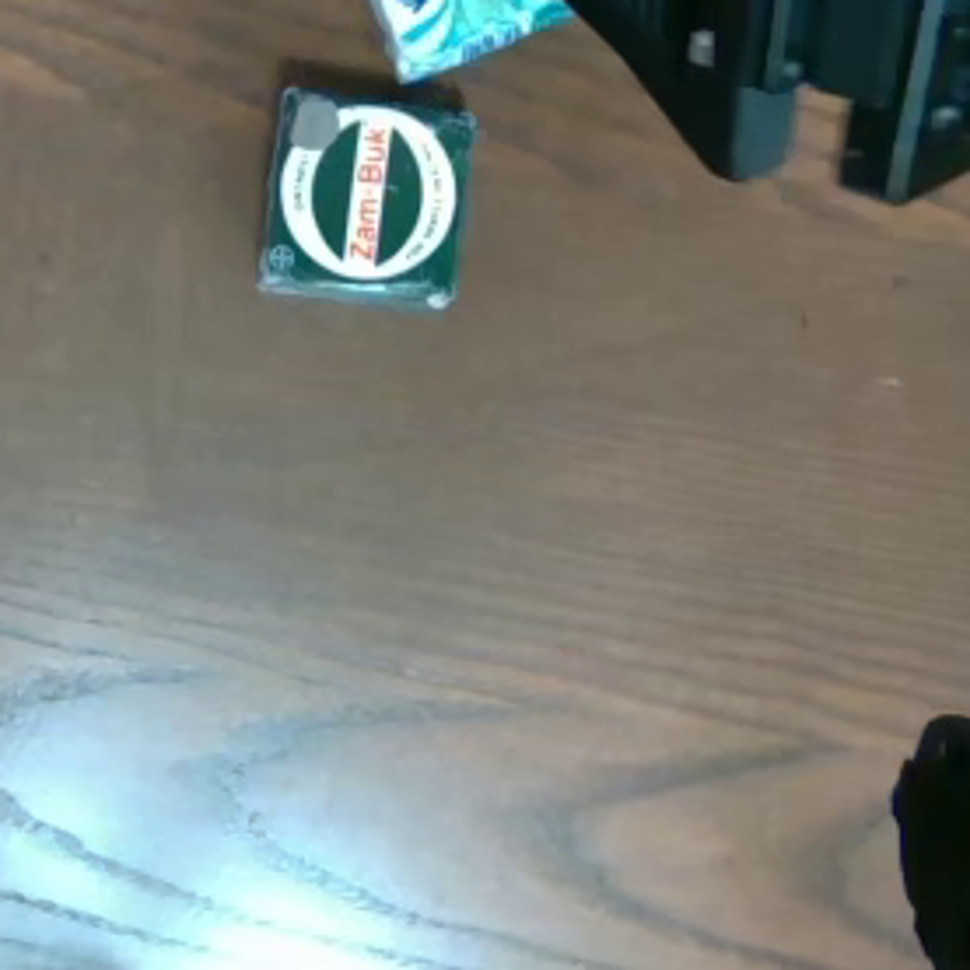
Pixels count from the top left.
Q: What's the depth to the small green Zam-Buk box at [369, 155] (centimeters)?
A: 36.3 cm
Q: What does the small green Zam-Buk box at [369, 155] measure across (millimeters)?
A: 61 mm
